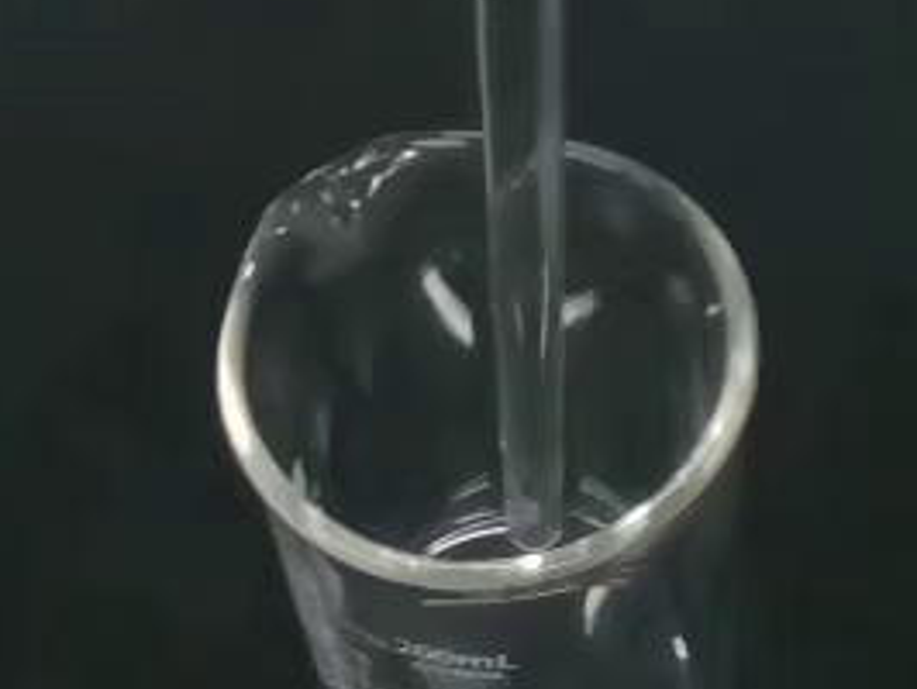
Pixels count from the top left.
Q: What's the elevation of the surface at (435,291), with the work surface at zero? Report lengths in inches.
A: Its height is 2.9 inches.
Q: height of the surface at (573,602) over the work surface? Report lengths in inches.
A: It's 3.4 inches up.
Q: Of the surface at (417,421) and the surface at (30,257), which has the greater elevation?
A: The surface at (417,421) is higher.
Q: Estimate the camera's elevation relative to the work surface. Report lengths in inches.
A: It's 12.8 inches up.
